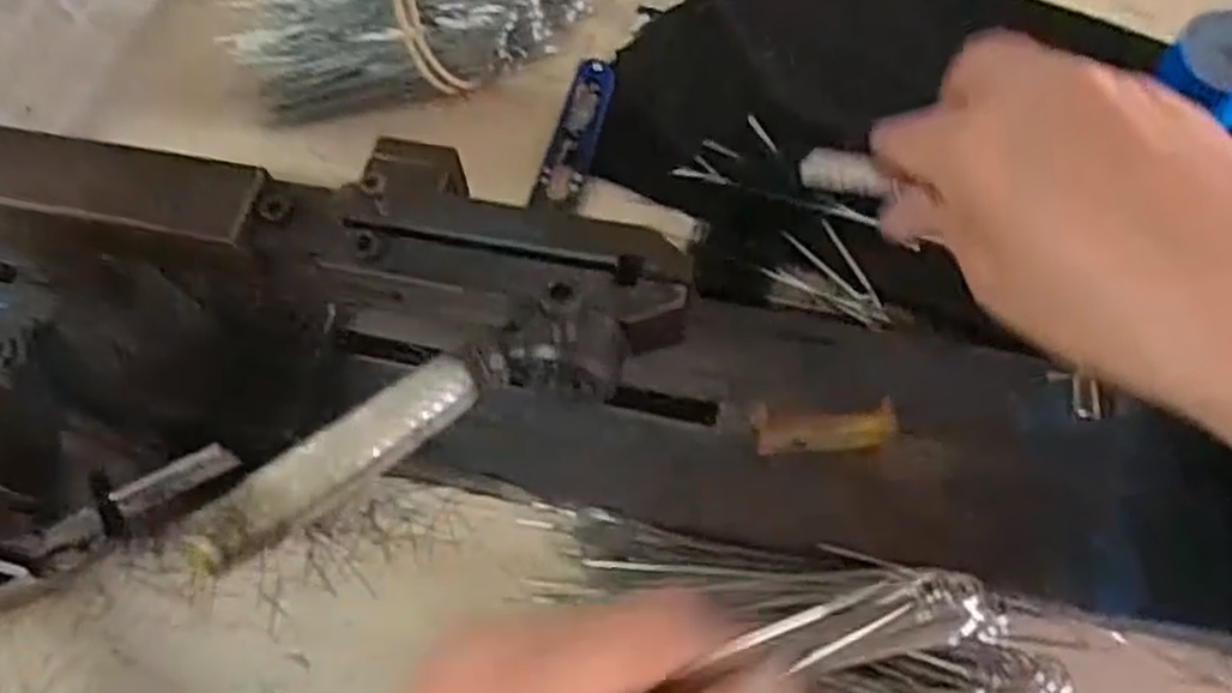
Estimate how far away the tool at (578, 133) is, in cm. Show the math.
Edges: (601, 59), (553, 206)
Physical size parallel to the image plane ≈ 8.2 cm
Size in pixels = √((601 - 553)² + (206 - 59)²) = 155 px
Focal length ≈ 890 px
Distance = focal length × physical size / size in pixels = 890 × 8.2 / 155 = 47.1 cm
